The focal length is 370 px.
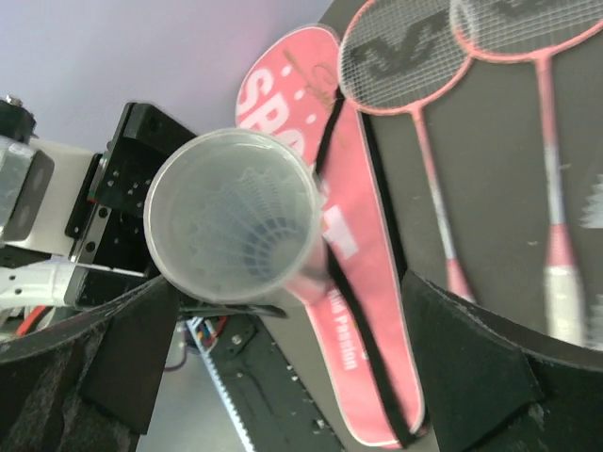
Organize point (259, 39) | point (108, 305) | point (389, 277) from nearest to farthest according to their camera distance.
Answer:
1. point (108, 305)
2. point (389, 277)
3. point (259, 39)

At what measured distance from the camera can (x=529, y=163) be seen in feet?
1.338

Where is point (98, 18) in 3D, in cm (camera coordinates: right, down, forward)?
(-31.4, -32.7, 56.5)

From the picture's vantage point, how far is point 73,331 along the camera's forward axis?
8.5 cm

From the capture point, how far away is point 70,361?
74 millimetres

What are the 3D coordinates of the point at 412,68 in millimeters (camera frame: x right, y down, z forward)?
(159, -231, 526)

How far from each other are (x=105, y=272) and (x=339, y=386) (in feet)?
1.107

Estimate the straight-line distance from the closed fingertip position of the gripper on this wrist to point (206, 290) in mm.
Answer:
34

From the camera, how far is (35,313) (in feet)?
2.760

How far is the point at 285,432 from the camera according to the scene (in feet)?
1.594

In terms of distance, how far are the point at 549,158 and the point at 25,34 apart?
714 mm

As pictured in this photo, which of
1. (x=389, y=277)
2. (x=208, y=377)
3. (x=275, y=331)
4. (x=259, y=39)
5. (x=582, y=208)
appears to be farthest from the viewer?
(x=259, y=39)

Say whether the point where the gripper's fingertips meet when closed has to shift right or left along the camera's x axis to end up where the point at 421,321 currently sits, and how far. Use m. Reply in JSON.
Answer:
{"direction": "right", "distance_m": 0.045}

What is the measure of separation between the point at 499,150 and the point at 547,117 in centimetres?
5.7

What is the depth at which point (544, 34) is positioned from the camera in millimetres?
433

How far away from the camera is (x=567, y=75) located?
0.411 m

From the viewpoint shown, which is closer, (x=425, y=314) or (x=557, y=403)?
(x=557, y=403)

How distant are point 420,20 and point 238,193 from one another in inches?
20.69

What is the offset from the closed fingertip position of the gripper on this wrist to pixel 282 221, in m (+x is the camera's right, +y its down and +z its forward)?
(-0.006, -0.024, 0.035)

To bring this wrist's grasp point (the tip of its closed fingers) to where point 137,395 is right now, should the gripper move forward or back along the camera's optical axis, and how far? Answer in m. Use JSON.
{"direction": "back", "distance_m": 0.043}

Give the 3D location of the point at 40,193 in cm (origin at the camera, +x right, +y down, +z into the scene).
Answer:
(-12.4, -1.7, 17.4)

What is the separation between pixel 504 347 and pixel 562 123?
427 millimetres

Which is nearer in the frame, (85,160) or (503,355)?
(503,355)

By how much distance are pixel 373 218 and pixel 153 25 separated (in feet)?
1.602

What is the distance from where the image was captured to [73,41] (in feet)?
1.854

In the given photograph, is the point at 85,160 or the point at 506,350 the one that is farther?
the point at 85,160

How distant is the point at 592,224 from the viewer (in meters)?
0.359
